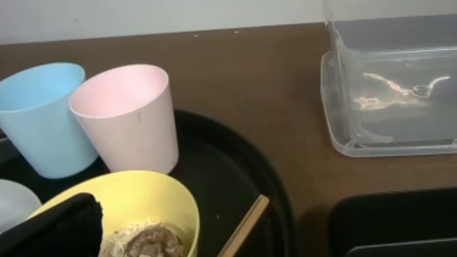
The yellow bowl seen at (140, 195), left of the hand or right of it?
left

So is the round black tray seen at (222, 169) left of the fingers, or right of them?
left

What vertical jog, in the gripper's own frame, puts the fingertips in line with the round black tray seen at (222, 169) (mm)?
down 146 millimetres

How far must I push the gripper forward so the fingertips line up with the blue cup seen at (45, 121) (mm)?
196 millimetres

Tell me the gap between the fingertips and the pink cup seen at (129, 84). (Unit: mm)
284 millimetres

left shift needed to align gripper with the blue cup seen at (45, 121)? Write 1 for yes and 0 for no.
1

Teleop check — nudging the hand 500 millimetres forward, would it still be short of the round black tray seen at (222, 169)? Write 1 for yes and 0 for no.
0

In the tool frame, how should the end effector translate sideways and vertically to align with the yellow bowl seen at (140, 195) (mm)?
left 107 millimetres and down 129 millimetres

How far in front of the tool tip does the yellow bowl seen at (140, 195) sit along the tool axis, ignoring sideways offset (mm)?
148 millimetres

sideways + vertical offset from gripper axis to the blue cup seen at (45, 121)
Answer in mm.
left 195 millimetres and down 96 millimetres

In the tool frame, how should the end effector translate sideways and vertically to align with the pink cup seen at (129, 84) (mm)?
left 139 millimetres and down 82 millimetres

